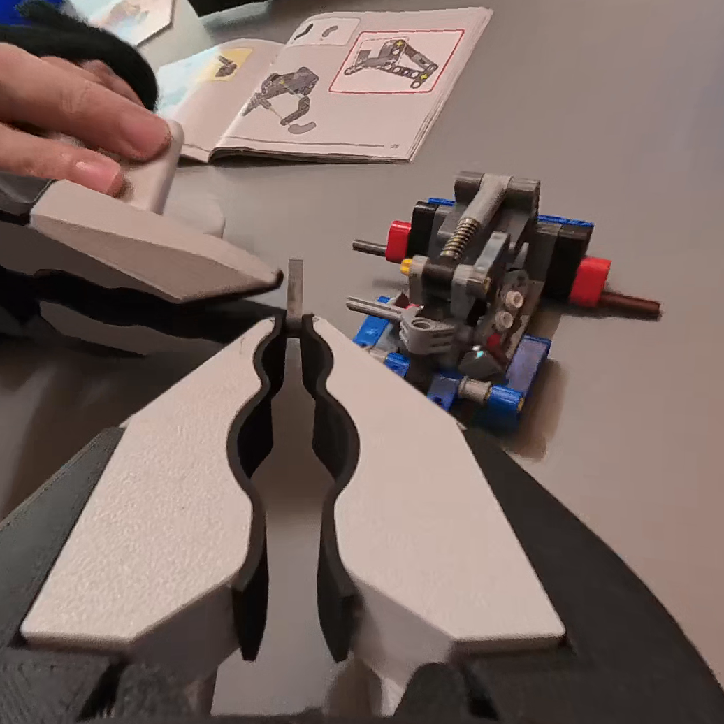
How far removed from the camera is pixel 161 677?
0.056 meters

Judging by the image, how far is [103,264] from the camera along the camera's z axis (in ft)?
0.462

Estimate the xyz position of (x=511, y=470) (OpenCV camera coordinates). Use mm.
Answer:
(22, 17, 90)

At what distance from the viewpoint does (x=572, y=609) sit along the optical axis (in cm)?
7.0

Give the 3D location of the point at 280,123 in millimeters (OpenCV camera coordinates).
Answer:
(-46, -128, 303)

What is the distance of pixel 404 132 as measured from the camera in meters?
0.270

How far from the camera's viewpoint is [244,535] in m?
0.074

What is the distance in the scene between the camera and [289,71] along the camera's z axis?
32.1cm

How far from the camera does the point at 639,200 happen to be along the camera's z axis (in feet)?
0.674

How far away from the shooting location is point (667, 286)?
0.608 feet

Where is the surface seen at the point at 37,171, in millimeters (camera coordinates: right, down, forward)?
(-98, -57, 159)

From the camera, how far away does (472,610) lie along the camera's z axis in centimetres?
6.8
